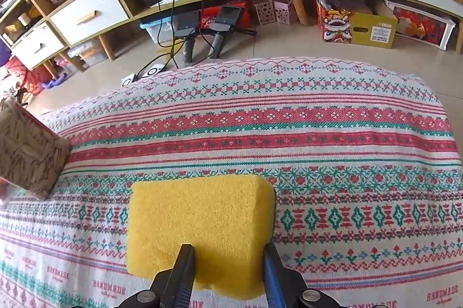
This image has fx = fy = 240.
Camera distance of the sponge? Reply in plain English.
The z-distance from the camera to the sponge is 5in.
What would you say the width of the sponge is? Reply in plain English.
The span of the sponge from edge to edge is 2in.
